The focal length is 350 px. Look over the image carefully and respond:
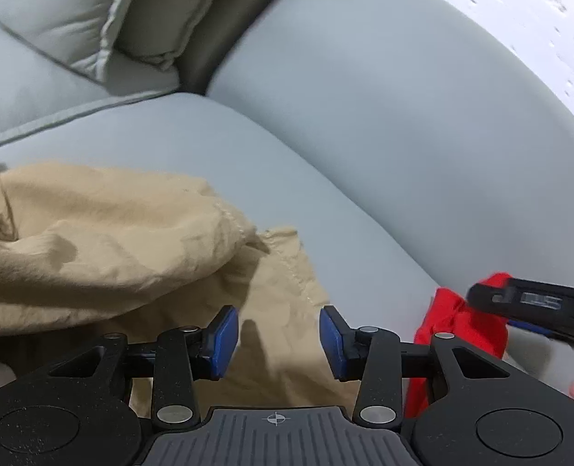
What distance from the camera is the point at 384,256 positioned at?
32.6 centimetres

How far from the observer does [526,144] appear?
30.4 centimetres

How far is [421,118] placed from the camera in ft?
1.112

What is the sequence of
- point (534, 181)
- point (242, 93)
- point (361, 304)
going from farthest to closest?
point (242, 93) > point (534, 181) > point (361, 304)

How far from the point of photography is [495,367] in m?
0.074

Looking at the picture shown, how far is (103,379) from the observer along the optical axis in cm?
6.8

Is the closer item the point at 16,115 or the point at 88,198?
the point at 88,198

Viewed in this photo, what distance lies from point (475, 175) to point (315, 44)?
9.16 inches

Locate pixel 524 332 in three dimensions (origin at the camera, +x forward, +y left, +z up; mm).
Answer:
(333, -288, -120)

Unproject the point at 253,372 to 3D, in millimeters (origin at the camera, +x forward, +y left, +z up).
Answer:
(171, 17, -74)

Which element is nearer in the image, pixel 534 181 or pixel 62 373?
pixel 62 373

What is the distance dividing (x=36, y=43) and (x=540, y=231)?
587 mm

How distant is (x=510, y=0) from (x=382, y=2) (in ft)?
0.702

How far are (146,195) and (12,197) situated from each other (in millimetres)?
79

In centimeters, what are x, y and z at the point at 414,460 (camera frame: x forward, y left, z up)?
(4.7, -2.2, -3.9)

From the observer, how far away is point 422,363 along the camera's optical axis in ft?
0.299

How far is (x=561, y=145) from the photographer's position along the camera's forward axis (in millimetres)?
288

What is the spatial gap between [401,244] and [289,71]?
23.7 cm

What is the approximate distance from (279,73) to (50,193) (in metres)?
0.308

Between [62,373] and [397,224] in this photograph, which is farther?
[397,224]

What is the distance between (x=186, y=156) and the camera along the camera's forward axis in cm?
28.4

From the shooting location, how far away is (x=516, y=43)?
35.5cm

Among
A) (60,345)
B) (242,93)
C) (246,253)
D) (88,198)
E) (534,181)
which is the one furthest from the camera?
(242,93)
